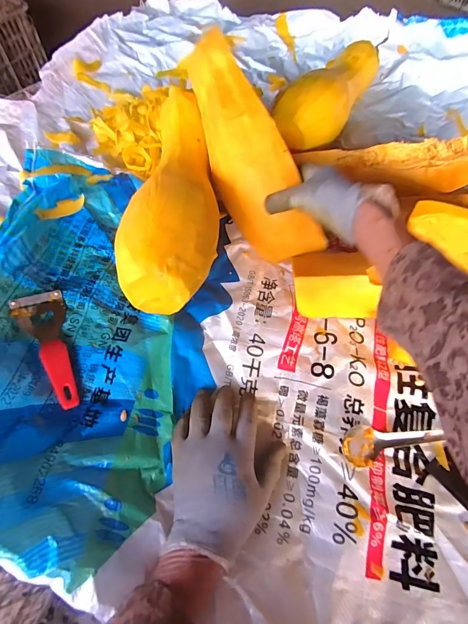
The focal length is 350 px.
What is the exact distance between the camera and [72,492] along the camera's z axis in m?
0.35

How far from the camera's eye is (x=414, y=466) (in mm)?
397

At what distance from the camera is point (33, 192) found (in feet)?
1.68

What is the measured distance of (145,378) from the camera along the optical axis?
1.386ft

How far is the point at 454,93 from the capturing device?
2.388 ft

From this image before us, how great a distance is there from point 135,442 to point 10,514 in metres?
0.12

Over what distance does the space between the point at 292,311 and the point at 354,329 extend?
84mm

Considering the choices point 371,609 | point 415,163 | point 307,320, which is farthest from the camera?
point 415,163

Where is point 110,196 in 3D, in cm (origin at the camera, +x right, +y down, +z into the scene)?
(-19.0, -17.8, 53.9)

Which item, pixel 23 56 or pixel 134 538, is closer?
pixel 134 538

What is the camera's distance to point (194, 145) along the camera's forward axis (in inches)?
20.87

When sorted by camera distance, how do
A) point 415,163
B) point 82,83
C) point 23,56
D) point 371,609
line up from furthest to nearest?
point 23,56, point 82,83, point 415,163, point 371,609

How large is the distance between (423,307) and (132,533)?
1.142ft

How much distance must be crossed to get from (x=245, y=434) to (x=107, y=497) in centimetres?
15.3

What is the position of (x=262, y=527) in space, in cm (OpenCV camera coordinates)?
(2.9, 22.3, 36.5)

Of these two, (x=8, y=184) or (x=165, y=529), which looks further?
(x=8, y=184)

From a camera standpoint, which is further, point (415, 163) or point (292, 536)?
point (415, 163)

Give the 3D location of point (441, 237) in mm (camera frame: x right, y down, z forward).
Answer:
(258, -93, 437)

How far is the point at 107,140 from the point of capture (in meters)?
0.62

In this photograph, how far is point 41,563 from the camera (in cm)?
30.6

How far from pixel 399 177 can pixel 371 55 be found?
12.68 inches

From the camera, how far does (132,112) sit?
0.61m

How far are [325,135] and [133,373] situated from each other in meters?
0.47
